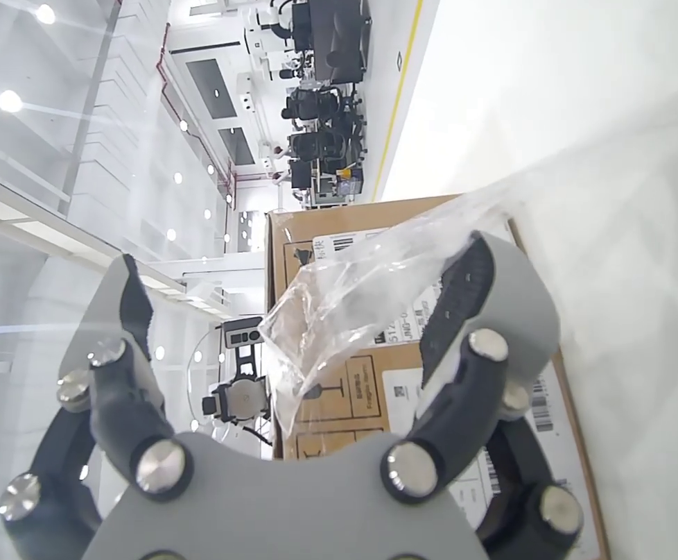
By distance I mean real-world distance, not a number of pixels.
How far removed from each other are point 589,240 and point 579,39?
95 millimetres

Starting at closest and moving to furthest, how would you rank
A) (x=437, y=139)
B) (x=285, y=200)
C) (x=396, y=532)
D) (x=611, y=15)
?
(x=396, y=532), (x=611, y=15), (x=437, y=139), (x=285, y=200)

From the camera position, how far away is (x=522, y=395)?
8.2cm

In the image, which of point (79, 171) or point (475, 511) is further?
point (79, 171)

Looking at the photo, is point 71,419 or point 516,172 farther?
point 516,172

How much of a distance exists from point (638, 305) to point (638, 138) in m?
0.07

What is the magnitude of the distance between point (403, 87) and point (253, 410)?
2821 mm

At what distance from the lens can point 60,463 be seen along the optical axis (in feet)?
0.21

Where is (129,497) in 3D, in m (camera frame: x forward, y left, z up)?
(0.054, 0.036, -0.037)

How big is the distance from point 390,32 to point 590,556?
3446 millimetres

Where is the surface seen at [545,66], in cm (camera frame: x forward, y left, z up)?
(17.0, -11.1, 11.3)

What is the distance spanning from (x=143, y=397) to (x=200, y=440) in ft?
0.06

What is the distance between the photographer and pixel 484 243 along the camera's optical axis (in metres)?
0.10

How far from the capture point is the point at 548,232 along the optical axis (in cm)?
19.5

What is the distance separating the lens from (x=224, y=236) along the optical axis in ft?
21.17

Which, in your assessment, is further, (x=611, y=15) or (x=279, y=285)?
(x=279, y=285)

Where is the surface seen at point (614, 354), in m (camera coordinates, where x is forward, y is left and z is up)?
(0.162, -0.126, -0.034)

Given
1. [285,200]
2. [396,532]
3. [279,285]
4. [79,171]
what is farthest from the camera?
[285,200]

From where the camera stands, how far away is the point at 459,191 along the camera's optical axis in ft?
0.99

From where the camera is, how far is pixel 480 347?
3.13 inches

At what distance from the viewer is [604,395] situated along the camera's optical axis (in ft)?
0.56

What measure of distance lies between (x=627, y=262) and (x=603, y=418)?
0.08m

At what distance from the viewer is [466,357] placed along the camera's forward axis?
8.0cm
